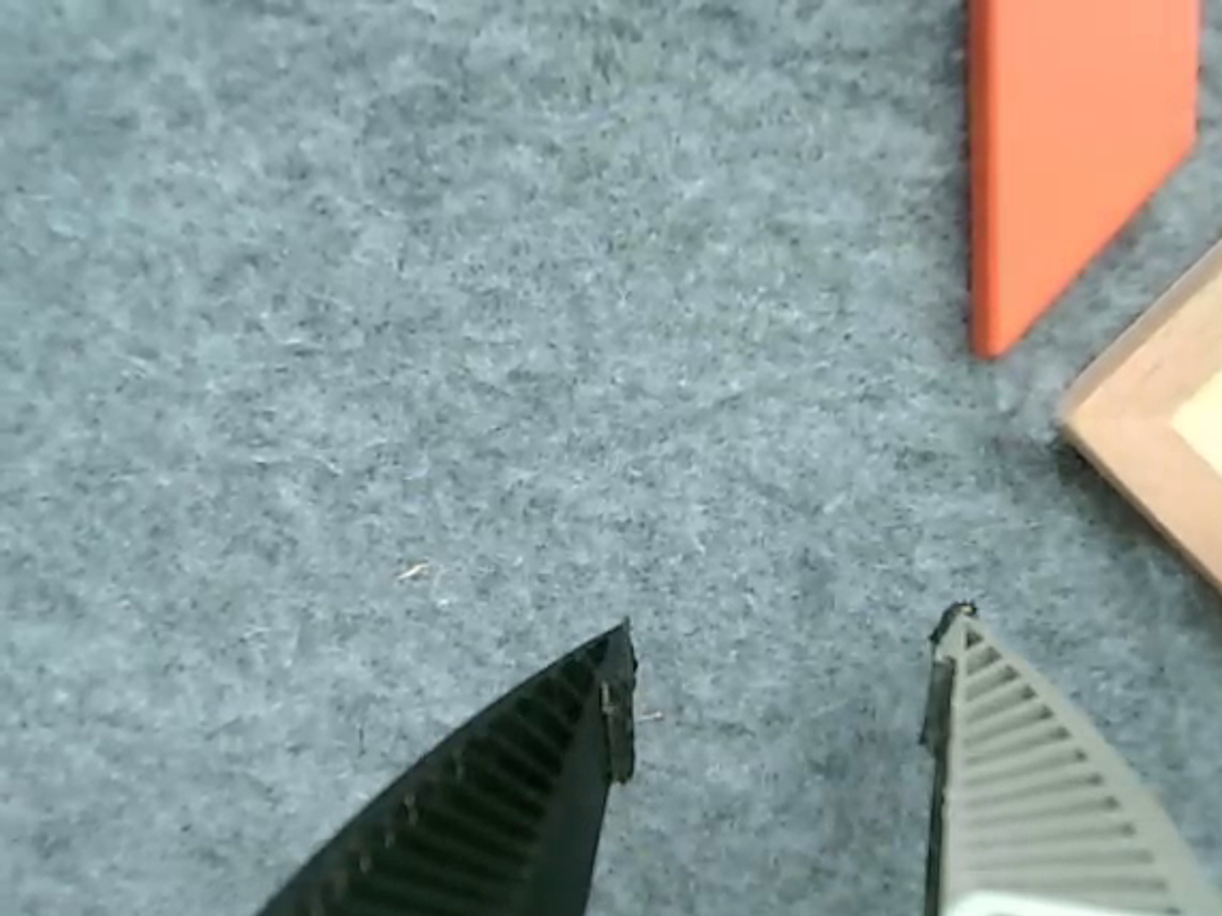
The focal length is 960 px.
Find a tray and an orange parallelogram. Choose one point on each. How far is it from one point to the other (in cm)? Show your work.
Tray: pixel (1199, 367), depth ≈ 12.3 cm
Orange parallelogram: pixel (1071, 129), depth ≈ 11.7 cm
Offset in the image plane ≈ 3.3 cm
Depth offset = 12.3 - 11.7 = 0.6 cm
Straight-line distance = sqrt(offset in the image plane^2 + depth offset^2) = sqrt(3.3^2 + 0.6^2) = 3.4 cm
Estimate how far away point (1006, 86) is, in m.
0.116
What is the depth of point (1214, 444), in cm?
13.2
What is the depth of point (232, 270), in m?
0.134
